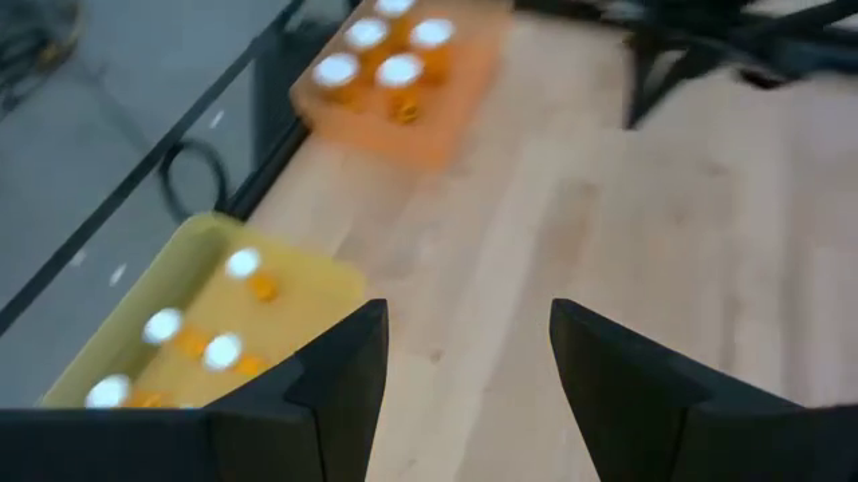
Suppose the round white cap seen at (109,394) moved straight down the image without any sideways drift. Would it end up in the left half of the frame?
yes

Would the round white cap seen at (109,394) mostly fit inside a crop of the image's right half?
no

